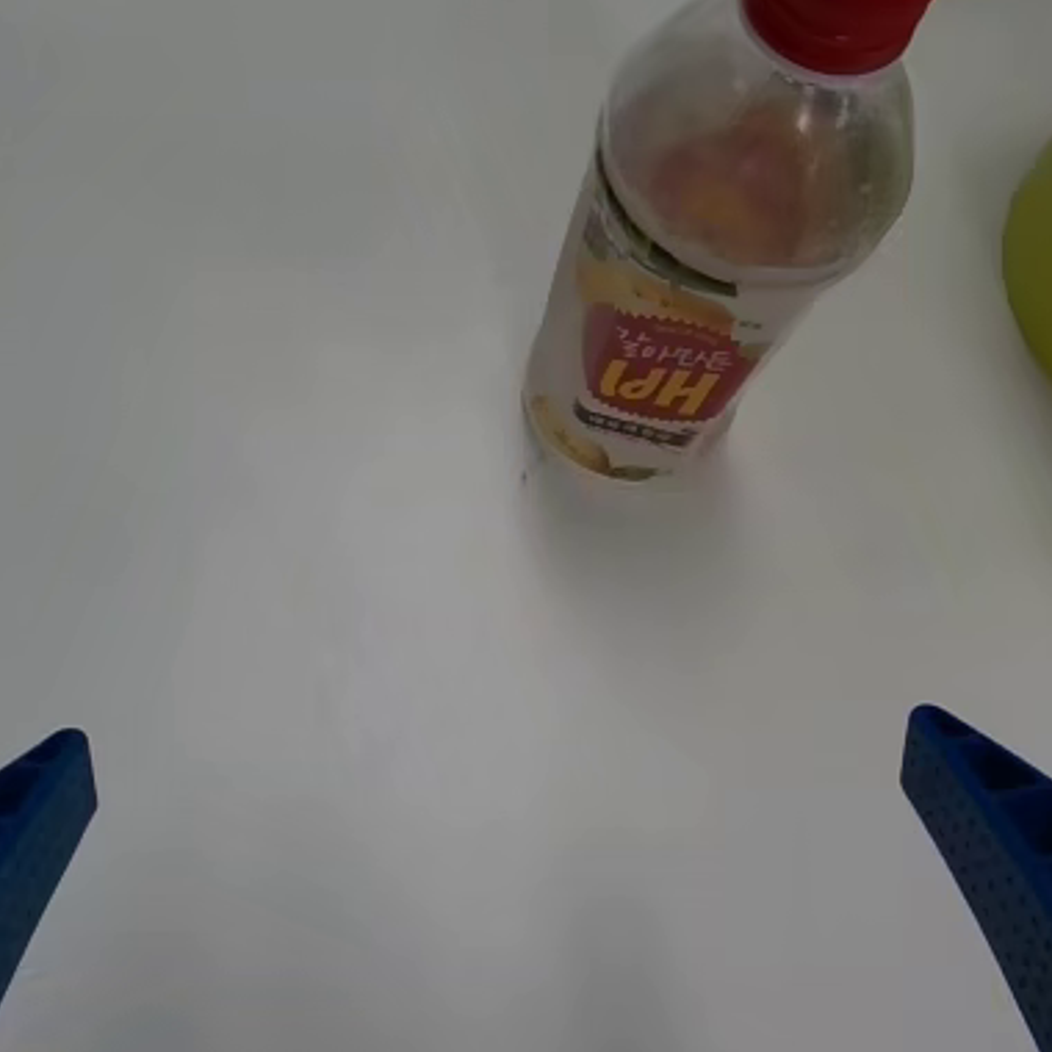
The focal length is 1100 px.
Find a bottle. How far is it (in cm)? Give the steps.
Pixel: (732, 167)
Edge pixels: (621, 64), (860, 258)
Size in the image = sqrt((860 - 621)**2 + (258 - 64)**2) = 308 px
True size ~ 6.3 cm
Distance from the camera = focal length * true size / size in the image = 1100 * 6.3 / 308 = 22.5 cm
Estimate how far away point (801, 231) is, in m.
0.212
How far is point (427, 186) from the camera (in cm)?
39.4
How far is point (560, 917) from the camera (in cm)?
31.0
